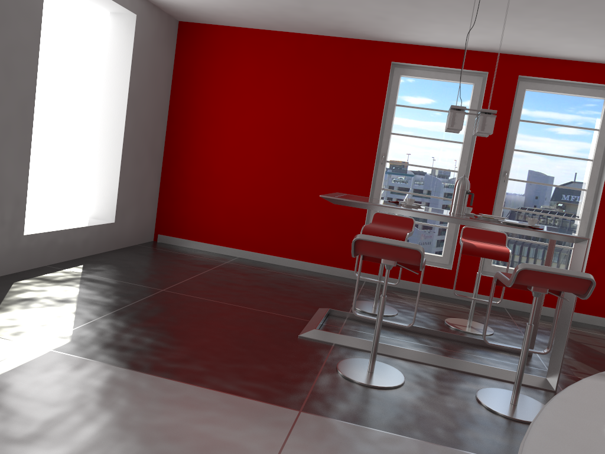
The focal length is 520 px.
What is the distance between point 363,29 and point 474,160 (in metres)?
1.77

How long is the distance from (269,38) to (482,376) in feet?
13.9

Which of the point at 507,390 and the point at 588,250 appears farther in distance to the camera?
the point at 588,250

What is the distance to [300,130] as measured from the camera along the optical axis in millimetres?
5879

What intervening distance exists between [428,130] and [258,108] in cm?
192

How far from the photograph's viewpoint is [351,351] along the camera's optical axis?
11.6 ft

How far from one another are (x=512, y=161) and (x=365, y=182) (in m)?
1.56

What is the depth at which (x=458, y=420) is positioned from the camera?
2.72 meters

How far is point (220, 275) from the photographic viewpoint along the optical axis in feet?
16.7

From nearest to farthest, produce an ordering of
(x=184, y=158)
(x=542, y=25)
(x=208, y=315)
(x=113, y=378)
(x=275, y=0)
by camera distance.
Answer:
(x=113, y=378), (x=208, y=315), (x=542, y=25), (x=275, y=0), (x=184, y=158)

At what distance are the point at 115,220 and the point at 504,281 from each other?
13.2 feet

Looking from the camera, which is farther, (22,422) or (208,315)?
(208,315)

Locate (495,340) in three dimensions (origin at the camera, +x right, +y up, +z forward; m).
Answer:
(1.58, -0.93, 4.30)

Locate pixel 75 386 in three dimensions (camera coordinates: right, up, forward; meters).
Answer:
(-1.07, -0.75, 2.48)

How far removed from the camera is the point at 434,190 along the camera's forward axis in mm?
5748

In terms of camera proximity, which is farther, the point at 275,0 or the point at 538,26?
the point at 275,0

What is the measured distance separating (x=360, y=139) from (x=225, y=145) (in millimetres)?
1562

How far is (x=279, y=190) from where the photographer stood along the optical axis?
5.99m

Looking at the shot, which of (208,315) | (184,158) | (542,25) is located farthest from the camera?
(184,158)

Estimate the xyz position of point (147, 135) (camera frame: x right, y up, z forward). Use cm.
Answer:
(-172, 102, 581)

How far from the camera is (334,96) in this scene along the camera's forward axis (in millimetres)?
5767

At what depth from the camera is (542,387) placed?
335 centimetres

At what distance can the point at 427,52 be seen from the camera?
5523 mm
